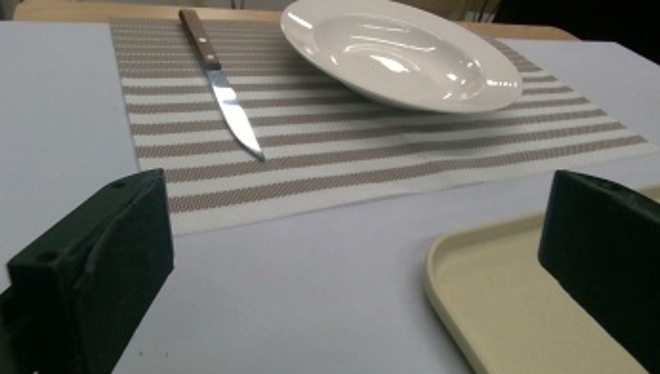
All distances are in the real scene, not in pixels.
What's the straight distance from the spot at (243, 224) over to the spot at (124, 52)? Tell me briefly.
Somewhere around 19.8cm.
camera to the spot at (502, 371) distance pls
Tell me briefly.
18.5cm.
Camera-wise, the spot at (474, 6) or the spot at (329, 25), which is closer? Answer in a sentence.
The spot at (329, 25) is the nearer one.
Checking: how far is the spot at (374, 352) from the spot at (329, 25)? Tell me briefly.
Approximately 30.4cm.
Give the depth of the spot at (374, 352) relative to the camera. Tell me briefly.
About 17.9cm from the camera.
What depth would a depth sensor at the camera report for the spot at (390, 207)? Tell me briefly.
25.1cm, roughly.
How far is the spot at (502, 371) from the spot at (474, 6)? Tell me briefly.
About 200.7cm.
